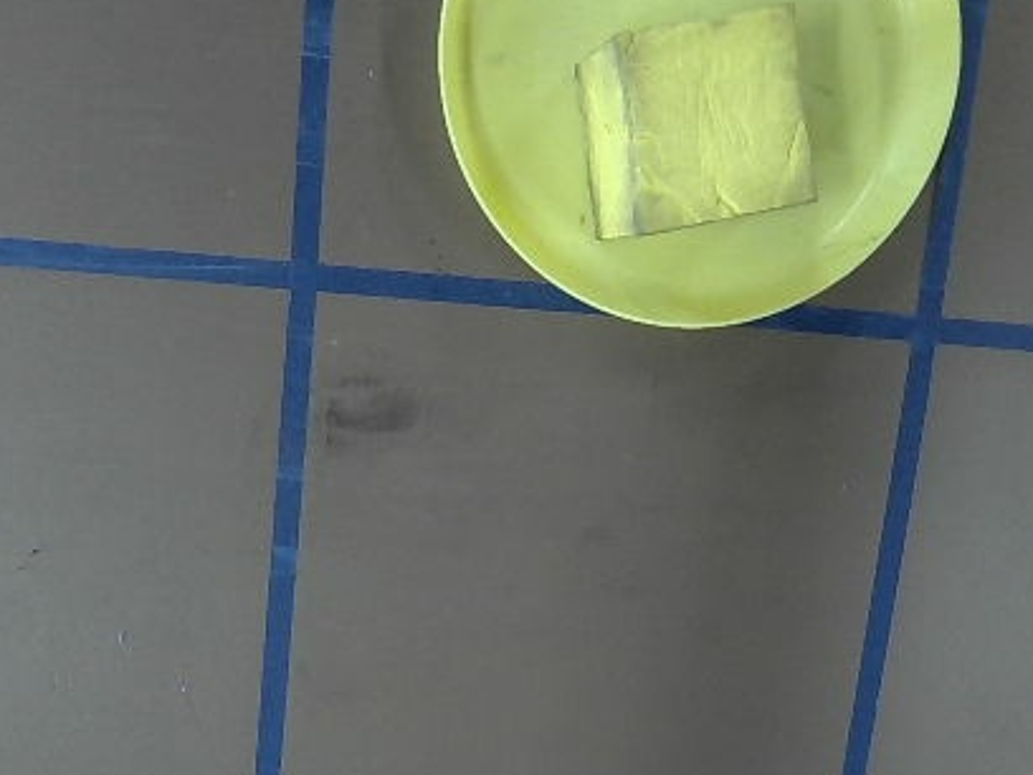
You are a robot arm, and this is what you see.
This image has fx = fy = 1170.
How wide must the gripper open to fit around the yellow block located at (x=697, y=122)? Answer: ~7.2 cm.
